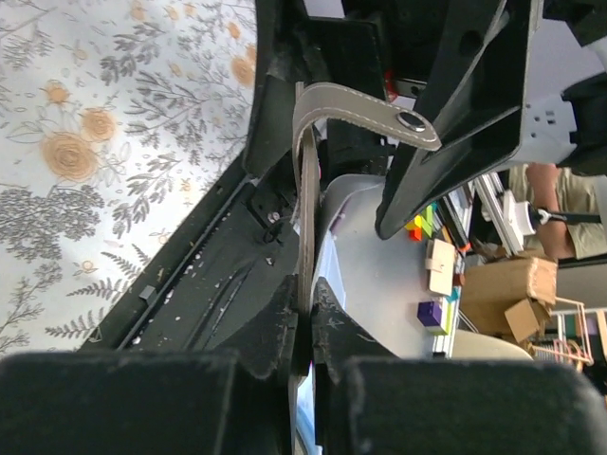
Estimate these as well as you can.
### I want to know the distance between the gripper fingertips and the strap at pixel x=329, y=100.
65mm

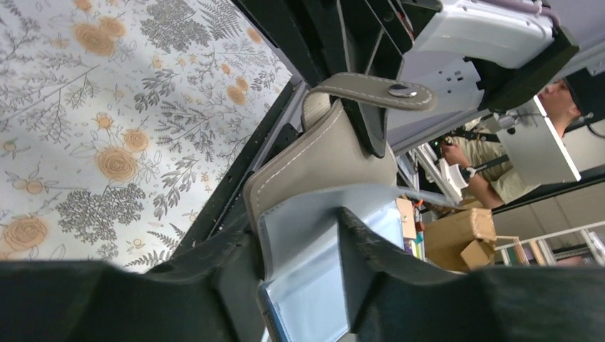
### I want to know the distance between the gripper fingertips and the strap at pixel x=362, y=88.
67mm

